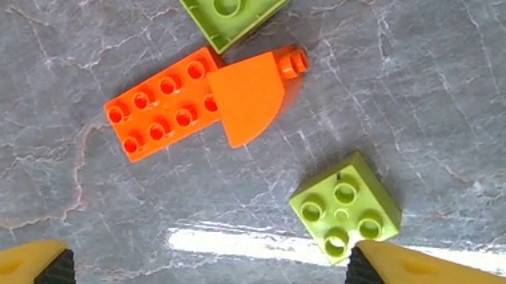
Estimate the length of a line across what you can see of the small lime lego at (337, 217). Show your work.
Physical span: about 3.5 cm
Edge pixels: (312, 235), (383, 187)
Apparent span = sqrt((383 - 312)^2 + (235 - 187)^2) = 86 px
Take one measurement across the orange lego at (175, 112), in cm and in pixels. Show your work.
Physical span: about 3.1 cm
Edge pixels: (154, 75), (188, 135)
Apparent span = sqrt((188 - 154)^2 + (135 - 75)^2) = 69 px
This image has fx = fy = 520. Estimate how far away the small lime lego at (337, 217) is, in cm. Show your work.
Distance = focal length * physical span / apparent span = 520 * 3.5 / 86 = 21.2 cm
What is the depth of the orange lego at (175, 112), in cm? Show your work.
Distance = focal length * physical span / apparent span = 520 * 3.1 / 69 = 23.4 cm
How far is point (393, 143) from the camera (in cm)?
21.1
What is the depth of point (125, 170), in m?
0.265
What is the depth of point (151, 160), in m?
0.258
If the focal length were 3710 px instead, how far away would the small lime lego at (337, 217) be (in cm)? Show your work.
Distance = focal length * physical span / apparent span = 3710 * 3.5 / 86 = 151.0 cm
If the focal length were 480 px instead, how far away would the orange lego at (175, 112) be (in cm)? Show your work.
Distance = focal length * physical span / apparent span = 480 * 3.1 / 69 = 21.6 cm
